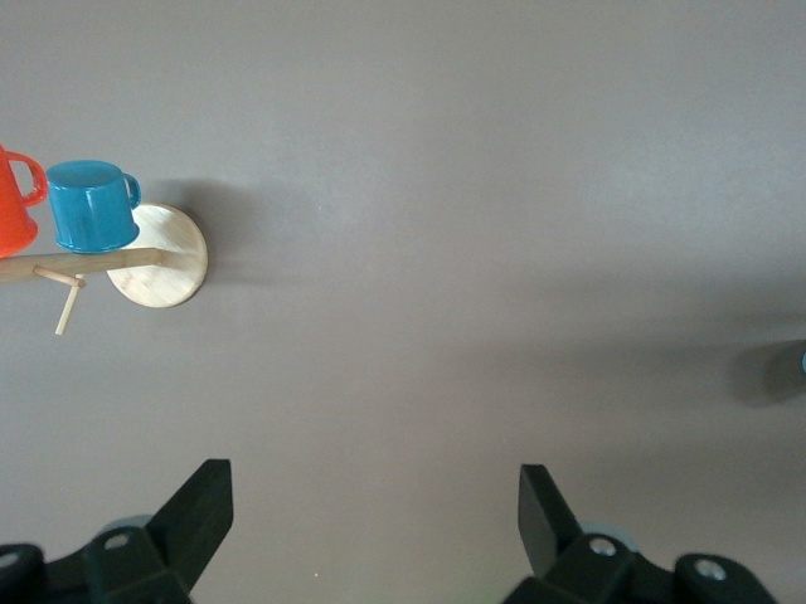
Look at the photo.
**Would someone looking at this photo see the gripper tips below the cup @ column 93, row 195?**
Yes.

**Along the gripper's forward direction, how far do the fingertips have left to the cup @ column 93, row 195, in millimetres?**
The remaining forward travel before the fingers are even with the cup @ column 93, row 195 is 288 mm.

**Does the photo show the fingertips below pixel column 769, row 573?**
No.

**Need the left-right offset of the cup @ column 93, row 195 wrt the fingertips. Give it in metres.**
Relative to the jaws, the side-to-side position of the cup @ column 93, row 195 is 0.275 m to the left.

